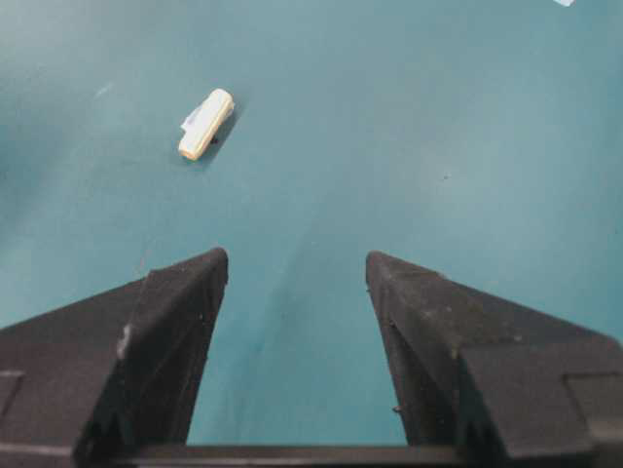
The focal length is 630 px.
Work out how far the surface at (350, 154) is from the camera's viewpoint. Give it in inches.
I'd estimate 9.0 inches.
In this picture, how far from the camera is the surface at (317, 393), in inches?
Approximately 8.3 inches.
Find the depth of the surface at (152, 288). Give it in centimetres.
Its depth is about 12.0 centimetres.
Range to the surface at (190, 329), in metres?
I'd estimate 0.129 metres.
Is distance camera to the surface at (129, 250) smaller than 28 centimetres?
Yes
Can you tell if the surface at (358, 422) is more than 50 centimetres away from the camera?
No
